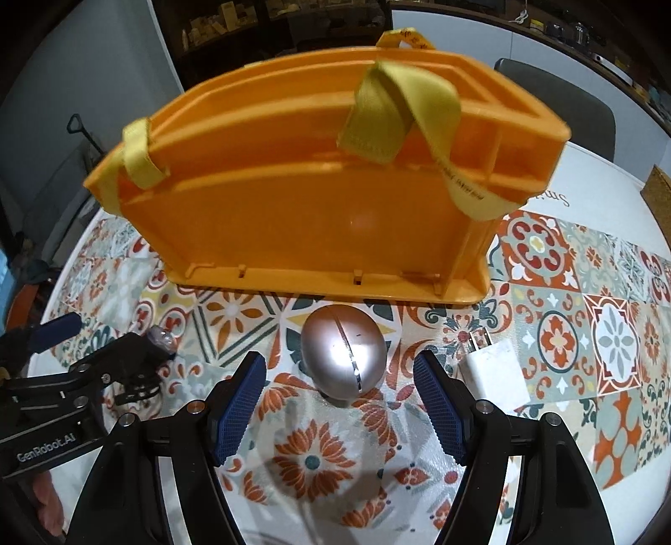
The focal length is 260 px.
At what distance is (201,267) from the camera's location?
0.697 feet

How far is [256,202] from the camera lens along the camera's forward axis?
0.413 ft

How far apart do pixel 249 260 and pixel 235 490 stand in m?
0.177

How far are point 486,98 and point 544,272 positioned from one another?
0.533 feet

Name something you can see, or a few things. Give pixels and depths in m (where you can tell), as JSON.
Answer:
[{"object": "cork block", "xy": [659, 189]}, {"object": "orange crate", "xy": [302, 218], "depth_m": 0.138}, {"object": "white USB charger", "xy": [493, 369], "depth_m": 0.134}]

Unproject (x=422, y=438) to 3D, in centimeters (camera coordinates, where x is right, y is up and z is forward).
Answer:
(5.3, -9.6, 14.0)

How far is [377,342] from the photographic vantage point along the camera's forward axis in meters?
0.153

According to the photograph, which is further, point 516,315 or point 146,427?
point 516,315

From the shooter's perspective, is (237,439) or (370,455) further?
(370,455)

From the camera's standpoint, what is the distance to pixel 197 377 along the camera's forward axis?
0.178 m

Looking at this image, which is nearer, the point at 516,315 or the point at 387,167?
the point at 387,167

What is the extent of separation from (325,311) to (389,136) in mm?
116

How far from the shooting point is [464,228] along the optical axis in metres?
0.113

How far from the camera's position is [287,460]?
14.2cm

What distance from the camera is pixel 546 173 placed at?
0.077 m

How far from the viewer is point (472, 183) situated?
0.246ft

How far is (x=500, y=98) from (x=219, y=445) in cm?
20.6

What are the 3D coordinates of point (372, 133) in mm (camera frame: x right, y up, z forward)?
(11, 50, 73)
